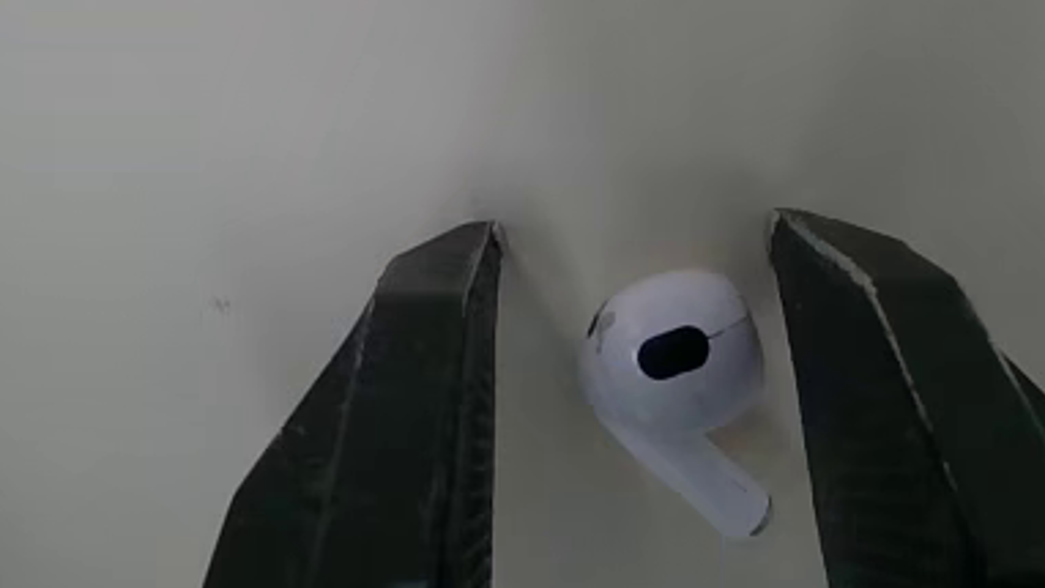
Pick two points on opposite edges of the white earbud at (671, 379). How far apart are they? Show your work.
True size ≈ 2.2 cm
Edge pixels: (665, 275), (678, 493)
Size in pixels = √((678 − 665)² + (493 − 275)²) = 218 px
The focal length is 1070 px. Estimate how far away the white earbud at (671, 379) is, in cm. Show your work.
Depth = focal length × true size / size in pixels = 1070 × 2.2 / 218 = 10.8 cm
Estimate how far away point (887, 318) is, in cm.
7.3
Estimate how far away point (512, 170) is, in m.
0.100
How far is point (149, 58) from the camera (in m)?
0.096
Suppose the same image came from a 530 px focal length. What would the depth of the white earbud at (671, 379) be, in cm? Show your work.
Depth = focal length × true size / size in pixels = 530 × 2.2 / 218 = 5.3 cm
